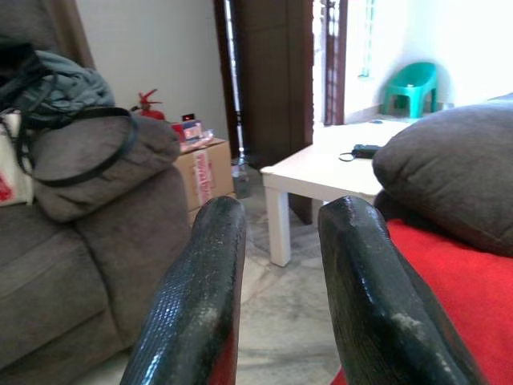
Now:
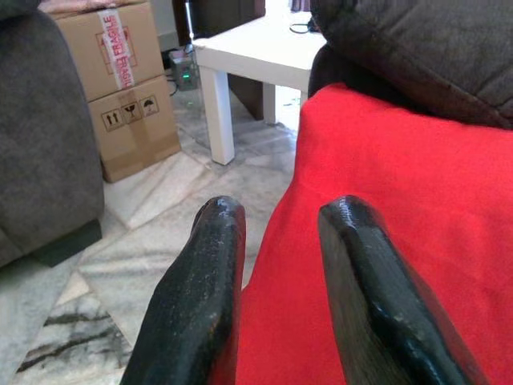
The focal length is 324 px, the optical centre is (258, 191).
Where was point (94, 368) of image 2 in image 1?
out of view
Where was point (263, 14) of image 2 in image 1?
[311, 142]
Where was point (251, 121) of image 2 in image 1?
[301, 226]
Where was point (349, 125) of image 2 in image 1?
[413, 254]
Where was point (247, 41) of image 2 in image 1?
[304, 168]
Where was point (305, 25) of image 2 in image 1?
[350, 153]
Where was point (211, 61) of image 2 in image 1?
[276, 184]
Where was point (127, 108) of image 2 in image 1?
hidden
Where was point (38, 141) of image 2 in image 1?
[154, 253]
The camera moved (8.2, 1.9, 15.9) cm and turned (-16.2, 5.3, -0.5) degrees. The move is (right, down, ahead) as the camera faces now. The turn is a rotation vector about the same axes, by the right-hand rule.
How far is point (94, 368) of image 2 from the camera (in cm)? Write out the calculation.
Same point in image 1: out of view, so can't triangulate
Depth ~ 58.4 cm
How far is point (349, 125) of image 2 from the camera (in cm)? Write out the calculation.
Same point in image 1: (413, 254)
Lens distortion: small
With the camera's turn undone = (413, 254) rotated by (16.2, -5.3, 0.5) degrees = (375, 162)
Disparity in y = 162 - 125 = 37 px
Pixels from centre = 162 - 191 = -29 px
Depth = (focal length * move down - pixels from centre * move ahead) / disparity = (324 * 1.9 - (-29) * 15.9) / 37 = (615.6 - (-461.1)) / 37 = 1076.7 / 37 = 29.1 cm
